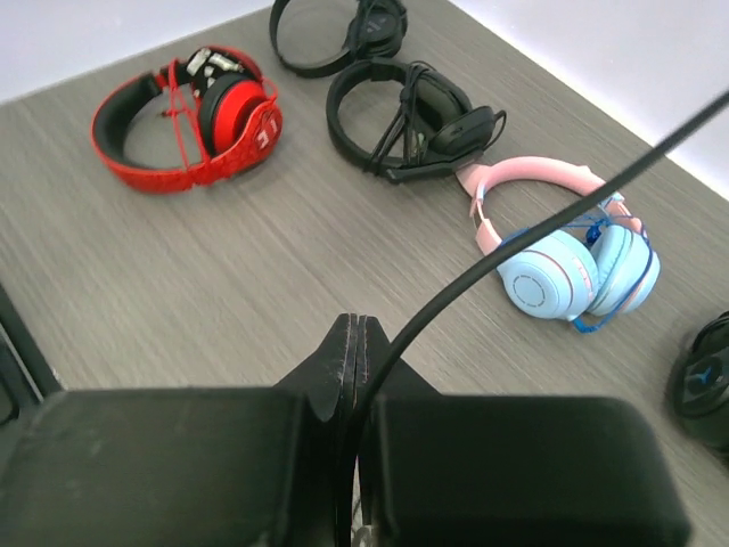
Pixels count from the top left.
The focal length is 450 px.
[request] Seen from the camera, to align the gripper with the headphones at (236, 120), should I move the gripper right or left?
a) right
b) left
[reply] b) left
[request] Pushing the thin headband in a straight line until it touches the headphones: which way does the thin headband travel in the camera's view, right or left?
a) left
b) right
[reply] a) left
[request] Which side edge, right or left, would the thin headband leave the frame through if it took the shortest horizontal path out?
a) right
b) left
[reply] a) right
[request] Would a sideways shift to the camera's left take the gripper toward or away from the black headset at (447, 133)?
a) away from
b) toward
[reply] a) away from
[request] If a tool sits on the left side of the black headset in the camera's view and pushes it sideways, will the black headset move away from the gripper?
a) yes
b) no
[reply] a) yes
